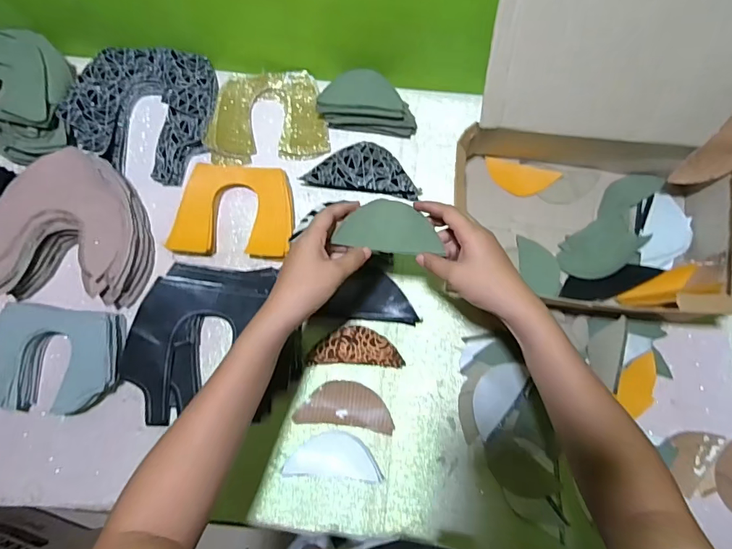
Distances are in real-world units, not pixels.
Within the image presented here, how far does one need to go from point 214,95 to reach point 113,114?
0.14 meters

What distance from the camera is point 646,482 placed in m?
0.32

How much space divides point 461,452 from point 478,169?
37.4cm

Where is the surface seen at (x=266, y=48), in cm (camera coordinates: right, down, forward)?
(-13.7, -31.4, 62.7)

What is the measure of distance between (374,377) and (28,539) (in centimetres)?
100.5

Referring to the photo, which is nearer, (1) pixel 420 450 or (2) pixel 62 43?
(1) pixel 420 450

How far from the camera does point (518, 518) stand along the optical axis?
0.51 m

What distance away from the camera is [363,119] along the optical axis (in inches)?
24.39

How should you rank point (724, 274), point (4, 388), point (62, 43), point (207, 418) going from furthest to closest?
point (62, 43) > point (4, 388) > point (724, 274) > point (207, 418)

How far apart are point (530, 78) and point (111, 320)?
570 millimetres

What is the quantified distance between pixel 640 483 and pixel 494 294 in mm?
180

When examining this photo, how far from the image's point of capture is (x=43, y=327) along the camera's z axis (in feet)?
1.84

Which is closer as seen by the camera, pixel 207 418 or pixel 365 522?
pixel 207 418

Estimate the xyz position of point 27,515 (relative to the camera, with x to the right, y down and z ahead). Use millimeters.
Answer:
(-768, 550, 1066)

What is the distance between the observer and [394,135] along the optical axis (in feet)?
2.11

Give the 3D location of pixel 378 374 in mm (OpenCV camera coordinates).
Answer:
(17, 126, 561)

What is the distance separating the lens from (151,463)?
1.142ft

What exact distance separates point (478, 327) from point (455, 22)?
36.5 cm

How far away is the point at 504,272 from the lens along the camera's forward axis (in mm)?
386

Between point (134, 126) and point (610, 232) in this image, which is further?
point (134, 126)

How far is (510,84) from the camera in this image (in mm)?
493

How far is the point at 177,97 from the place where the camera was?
0.62 meters

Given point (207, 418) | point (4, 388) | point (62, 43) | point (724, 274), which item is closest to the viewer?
point (207, 418)
